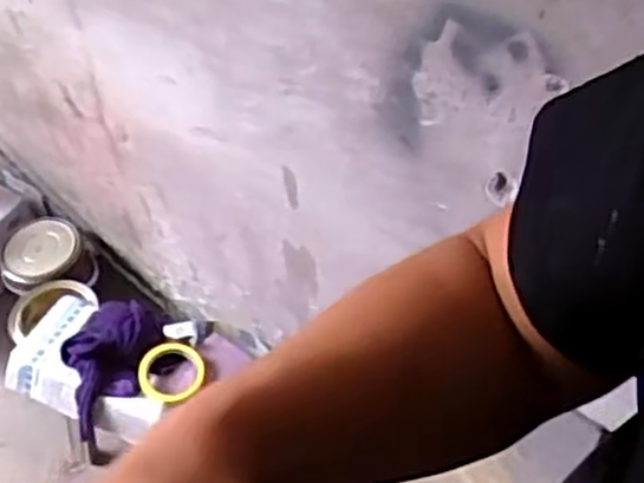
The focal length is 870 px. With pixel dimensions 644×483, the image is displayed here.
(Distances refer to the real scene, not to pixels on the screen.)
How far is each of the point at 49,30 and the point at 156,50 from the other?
25.7cm

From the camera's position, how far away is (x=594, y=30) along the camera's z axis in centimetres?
74.1

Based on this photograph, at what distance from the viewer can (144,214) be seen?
1566mm

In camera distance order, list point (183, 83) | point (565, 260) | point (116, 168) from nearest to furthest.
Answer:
point (565, 260) < point (183, 83) < point (116, 168)

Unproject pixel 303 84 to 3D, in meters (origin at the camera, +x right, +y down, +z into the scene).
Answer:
(-0.023, -0.185, 1.029)

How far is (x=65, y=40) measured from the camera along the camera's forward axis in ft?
4.356

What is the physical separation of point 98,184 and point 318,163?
64.3 cm

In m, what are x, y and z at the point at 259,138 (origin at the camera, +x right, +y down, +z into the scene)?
(-0.084, -0.138, 1.169)

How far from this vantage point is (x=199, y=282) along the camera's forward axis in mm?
1613

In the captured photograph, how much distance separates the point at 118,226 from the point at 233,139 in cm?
55.2

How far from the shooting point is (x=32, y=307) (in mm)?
1653

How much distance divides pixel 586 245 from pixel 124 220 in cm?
139.0

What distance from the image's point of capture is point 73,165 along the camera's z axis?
1633 mm

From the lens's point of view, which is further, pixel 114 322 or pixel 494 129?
pixel 114 322

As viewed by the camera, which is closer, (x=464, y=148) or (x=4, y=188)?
(x=464, y=148)

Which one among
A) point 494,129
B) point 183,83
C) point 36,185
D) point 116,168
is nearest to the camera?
point 494,129

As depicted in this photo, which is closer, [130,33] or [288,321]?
[130,33]

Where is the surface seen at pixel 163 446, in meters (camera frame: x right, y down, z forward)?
(-0.052, 0.067, 0.282)

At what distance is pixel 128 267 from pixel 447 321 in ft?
4.874

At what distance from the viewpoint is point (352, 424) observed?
36.1 cm

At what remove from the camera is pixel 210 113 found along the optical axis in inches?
47.43

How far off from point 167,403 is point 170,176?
0.365m

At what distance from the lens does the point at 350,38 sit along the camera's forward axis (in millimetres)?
902
